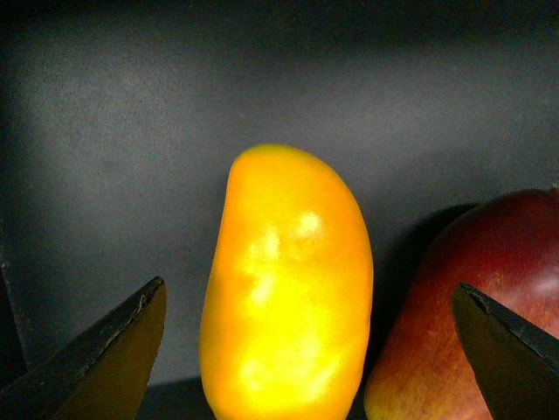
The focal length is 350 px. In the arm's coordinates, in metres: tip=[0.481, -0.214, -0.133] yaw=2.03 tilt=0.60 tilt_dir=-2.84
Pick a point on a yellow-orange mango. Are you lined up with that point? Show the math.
Yellow-orange mango: pixel (285, 289)
Spot straight below the gripper: (304, 289)
Offset right in the picture ≈ -0.006 m
Offset up in the picture ≈ 0.001 m
Picture right, in the arm's axes = (cos(yaw), sin(yaw)) = (cos(2.03), sin(2.03)) = (-0.443, 0.896)
Picture up, in the arm's axes = (-sin(yaw), cos(yaw)) = (-0.896, -0.443)
Move = offset right × picture right + offset up × picture up = -0.006 × (-0.443, 0.896) + 0.001 × (-0.896, -0.443) = (0.002, -0.006) m
Goal = tip + move = (0.481, -0.214) + (0.002, -0.006) = (0.483, -0.220) m
Length of the move = √(0.002² + (-0.006)²) = 0.006 m
Lined up (within 0.02 m)? 0.006 < 0.02, so yes
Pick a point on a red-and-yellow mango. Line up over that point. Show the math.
Red-and-yellow mango: pixel (428, 332)
Spot straight below the gripper: (304, 289)
Offset right in the picture ≈ 0.048 m
Offset up in the picture ≈ -0.017 m
Picture right, in the arm's axes = (cos(yaw), sin(yaw)) = (cos(2.03), sin(2.03)) = (-0.443, 0.896)
Picture up, in the arm's axes = (-sin(yaw), cos(yaw)) = (-0.896, -0.443)
Move = offset right × picture right + offset up × picture up = 0.048 × (-0.443, 0.896) + (-0.017) × (-0.896, -0.443) = (-0.006, 0.051) m
Goal = tip + move = (0.481, -0.214) + (-0.006, 0.051) = (0.475, -0.163) m
Length of the move = √((-0.006)² + 0.051²) = 0.051 m
Lined up before the move (within 0.02 m)? 0.051 ≥ 0.02, so no
